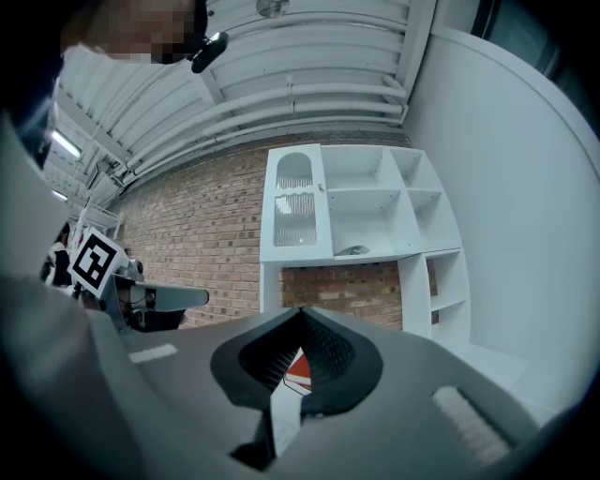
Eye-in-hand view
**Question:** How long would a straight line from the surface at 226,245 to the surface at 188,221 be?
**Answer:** 20.0 in

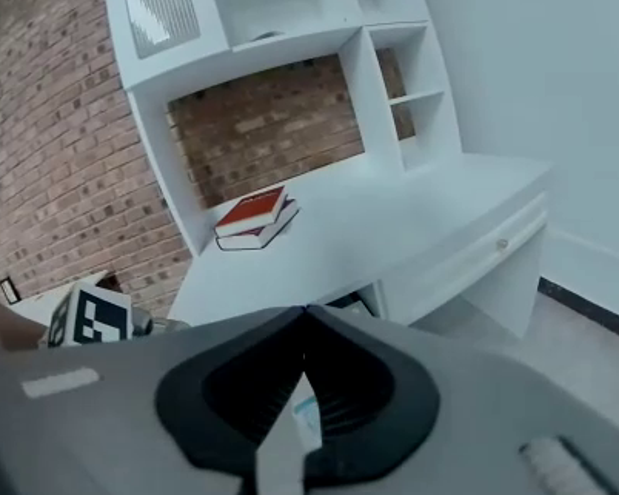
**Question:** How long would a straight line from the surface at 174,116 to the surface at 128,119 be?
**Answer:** 7.6 in

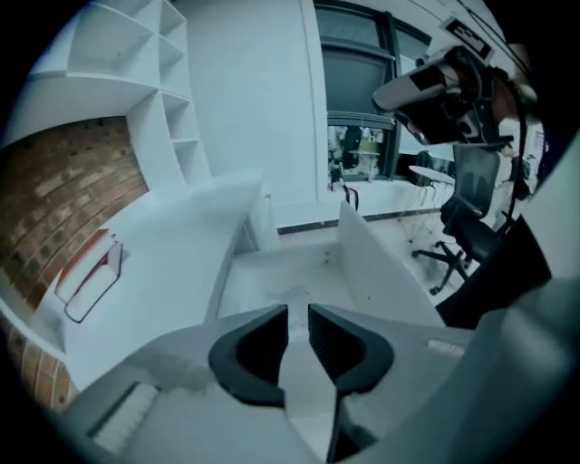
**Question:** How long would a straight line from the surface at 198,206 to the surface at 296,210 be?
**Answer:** 39.8 in

